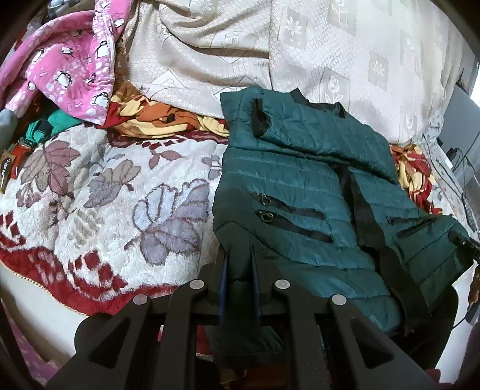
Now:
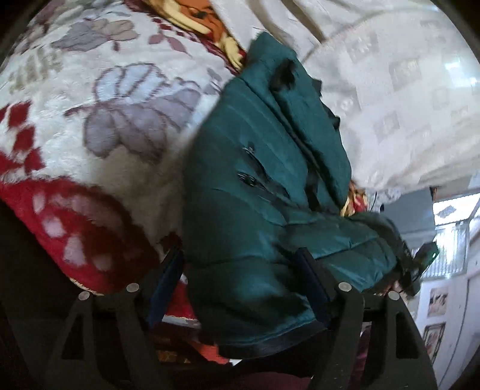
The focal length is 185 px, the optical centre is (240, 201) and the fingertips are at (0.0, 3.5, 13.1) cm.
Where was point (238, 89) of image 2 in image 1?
[232, 156]
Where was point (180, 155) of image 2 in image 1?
[214, 237]
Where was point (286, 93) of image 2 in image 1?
[270, 130]
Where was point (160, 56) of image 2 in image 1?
[164, 174]
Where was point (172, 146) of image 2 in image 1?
[205, 234]
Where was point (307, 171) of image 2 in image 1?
[337, 175]
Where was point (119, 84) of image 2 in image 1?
[148, 212]
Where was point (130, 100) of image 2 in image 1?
[161, 219]
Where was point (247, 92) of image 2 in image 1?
[240, 153]
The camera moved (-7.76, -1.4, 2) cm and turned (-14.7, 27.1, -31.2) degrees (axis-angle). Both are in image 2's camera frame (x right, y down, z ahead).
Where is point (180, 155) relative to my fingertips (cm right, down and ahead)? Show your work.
Match in image 1: (214, 237)
Lens distortion: small
Corrected for the turn = (214, 237) rotated by (14.7, -27.1, 31.2) degrees = (109, 143)
Shift in x = 109 - 180 = -71 px
Pixels from centre = 109 - 240 = -131 px
Depth = (focal length * move right - pixels from centre * move ahead) / shift = (185 * (-7.76) - (-131) * 2) / (-71) = (-1435.6 - (-262)) / (-71) = -1173.6 / (-71) = 16.5 cm
Right of the camera ≈ -5.6 cm
Down from the camera ≈ -4.4 cm
Offset = (right, down, depth) - fingertips = (-5.6, -4.4, 16.5) - (0.0, 3.5, 13.1) = (-5.6, -7.9, 3.4) cm
Between the fingers? no
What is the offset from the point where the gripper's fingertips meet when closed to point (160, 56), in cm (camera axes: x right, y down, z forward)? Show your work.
Match in image 1: (164, 174)
Lens distortion: too large to triangulate
Depth by eye ≈ 16.7 cm
Right of the camera ≈ -10.2 cm
Down from the camera ≈ -18.6 cm
Offset = (right, down, depth) - fingertips = (-10.2, -18.6, 16.7) - (0.0, 3.5, 13.1) = (-10.2, -22.1, 3.6) cm
Between the fingers? no
